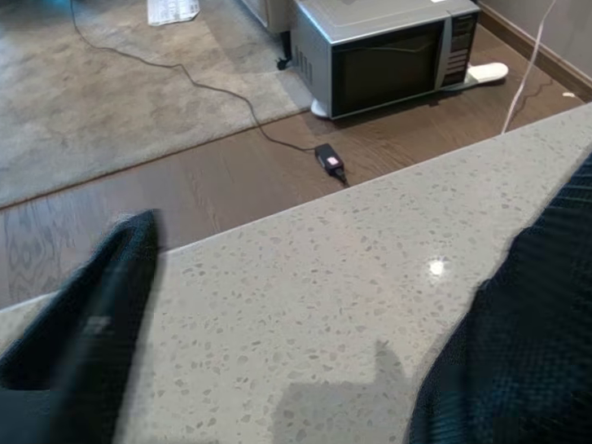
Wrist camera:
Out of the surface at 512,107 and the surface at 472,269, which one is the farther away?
surface at 512,107
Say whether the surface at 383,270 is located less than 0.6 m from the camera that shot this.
Yes.
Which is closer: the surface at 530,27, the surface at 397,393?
surface at 397,393
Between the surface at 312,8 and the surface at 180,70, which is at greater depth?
surface at 180,70
